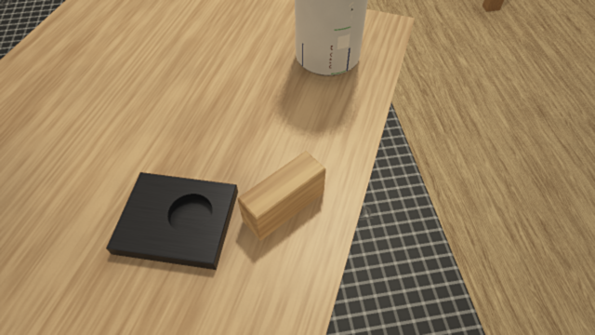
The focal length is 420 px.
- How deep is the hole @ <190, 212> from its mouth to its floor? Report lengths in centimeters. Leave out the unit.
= 0.7
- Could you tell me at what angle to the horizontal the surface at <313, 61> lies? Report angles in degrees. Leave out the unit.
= 90
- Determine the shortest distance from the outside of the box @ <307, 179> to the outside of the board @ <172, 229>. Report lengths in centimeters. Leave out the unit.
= 0.8
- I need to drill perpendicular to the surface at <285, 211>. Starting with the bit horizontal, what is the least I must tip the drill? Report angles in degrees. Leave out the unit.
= 0
